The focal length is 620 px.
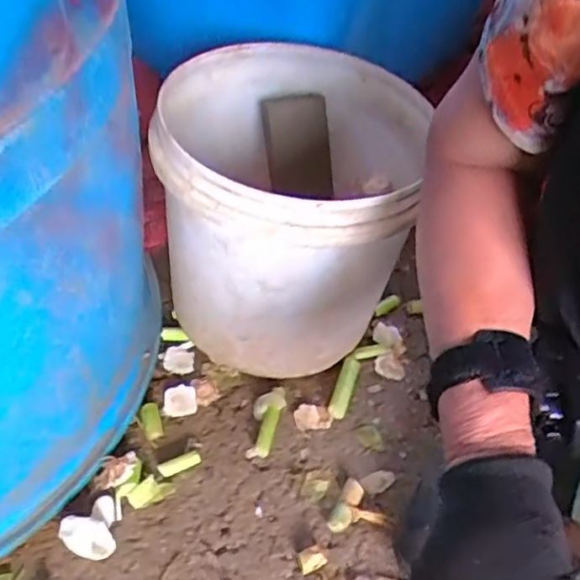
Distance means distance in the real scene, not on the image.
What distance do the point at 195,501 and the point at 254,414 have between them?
9.8 cm

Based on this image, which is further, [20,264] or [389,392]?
[389,392]

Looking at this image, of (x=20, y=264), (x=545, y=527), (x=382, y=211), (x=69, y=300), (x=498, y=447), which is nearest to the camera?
(x=545, y=527)

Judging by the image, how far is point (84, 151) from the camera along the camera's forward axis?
39.0 cm

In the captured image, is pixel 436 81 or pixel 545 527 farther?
pixel 436 81

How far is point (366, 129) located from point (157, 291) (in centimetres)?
28.2

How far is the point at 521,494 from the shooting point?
11.16 inches

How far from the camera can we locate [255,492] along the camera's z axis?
1.773 ft

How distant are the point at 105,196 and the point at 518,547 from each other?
337 mm

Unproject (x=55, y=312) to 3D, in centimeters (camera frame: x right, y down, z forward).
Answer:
(-15.3, 1.5, 40.3)

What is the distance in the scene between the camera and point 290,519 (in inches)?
20.68

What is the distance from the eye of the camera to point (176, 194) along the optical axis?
47.7 cm

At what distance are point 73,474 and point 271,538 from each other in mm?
177

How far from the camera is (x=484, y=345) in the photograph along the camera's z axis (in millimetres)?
334

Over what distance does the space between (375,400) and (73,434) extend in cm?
28.1

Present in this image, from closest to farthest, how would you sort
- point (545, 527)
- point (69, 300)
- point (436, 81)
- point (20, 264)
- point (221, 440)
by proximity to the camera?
point (545, 527) → point (20, 264) → point (69, 300) → point (221, 440) → point (436, 81)

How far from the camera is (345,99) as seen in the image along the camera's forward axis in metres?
0.602

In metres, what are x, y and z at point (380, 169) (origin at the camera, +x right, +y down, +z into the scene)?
(0.089, -0.119, 0.606)

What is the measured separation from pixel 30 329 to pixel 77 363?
0.075m

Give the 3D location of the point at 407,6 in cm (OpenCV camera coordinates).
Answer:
(13.8, -33.4, 72.6)

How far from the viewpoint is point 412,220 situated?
1.601 ft

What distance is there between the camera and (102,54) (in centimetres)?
40.0

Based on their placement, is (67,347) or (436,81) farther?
(436,81)
